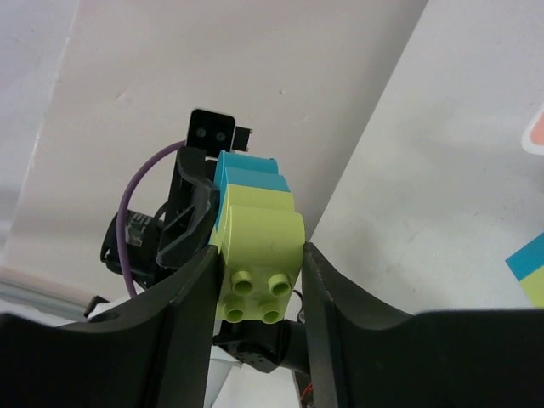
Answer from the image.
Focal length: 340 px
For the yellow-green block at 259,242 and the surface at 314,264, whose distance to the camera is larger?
My answer is the yellow-green block at 259,242.
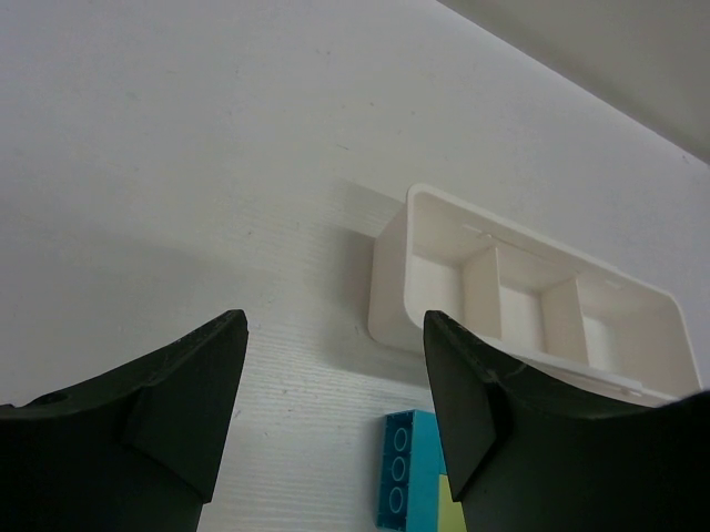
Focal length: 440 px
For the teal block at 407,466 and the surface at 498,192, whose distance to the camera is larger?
My answer is the surface at 498,192.
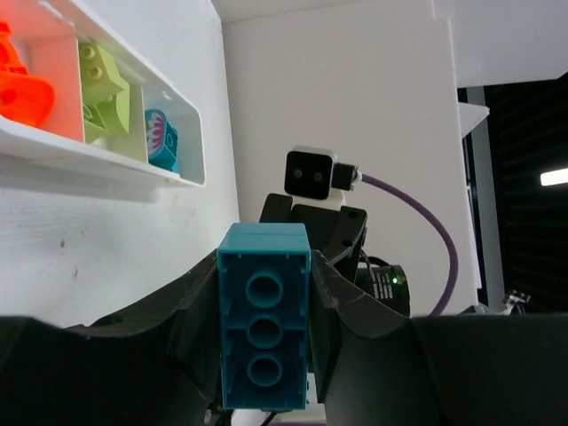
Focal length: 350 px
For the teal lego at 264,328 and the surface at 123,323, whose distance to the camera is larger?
My answer is the teal lego at 264,328.
